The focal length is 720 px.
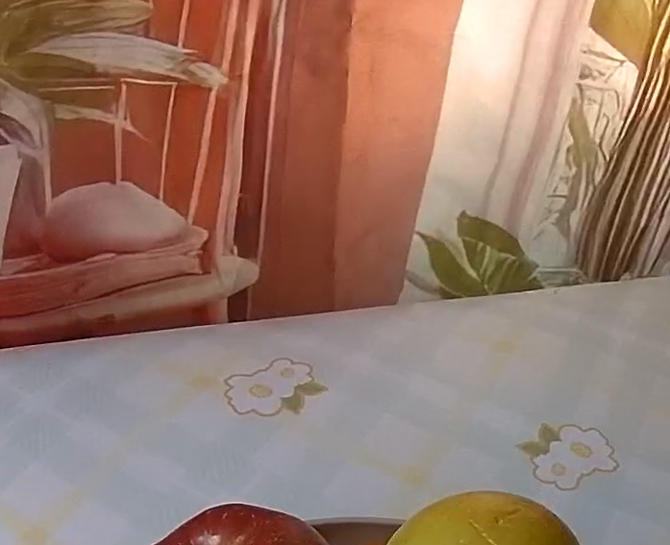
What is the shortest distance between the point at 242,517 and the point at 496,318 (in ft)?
0.731

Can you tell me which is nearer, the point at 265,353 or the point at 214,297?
the point at 265,353

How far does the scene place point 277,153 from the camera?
40.3 cm

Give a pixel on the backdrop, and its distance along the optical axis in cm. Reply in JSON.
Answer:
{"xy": [348, 36], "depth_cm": 37.6}

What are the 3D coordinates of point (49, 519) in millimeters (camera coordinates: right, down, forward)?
(-106, 82, 233)

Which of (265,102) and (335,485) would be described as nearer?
(335,485)

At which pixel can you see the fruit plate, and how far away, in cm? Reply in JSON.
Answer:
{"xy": [353, 524], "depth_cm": 24.1}

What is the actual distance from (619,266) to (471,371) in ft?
0.831

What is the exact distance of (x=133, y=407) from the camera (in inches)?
11.28

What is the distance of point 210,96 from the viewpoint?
0.372 metres

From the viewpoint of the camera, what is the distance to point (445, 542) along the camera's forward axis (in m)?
0.122

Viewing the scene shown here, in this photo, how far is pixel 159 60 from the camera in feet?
1.154

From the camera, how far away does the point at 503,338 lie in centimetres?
34.7

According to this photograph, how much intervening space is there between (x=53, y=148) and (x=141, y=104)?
52 millimetres

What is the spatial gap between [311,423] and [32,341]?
0.715ft

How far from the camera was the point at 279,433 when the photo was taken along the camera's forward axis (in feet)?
0.919

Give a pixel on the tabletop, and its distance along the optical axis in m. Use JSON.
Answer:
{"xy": [396, 401], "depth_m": 0.302}

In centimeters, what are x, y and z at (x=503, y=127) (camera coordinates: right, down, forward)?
(10.1, -9.2, 43.5)

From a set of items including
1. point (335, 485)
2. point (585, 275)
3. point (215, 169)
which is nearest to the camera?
point (335, 485)

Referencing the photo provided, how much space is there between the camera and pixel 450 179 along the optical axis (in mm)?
449
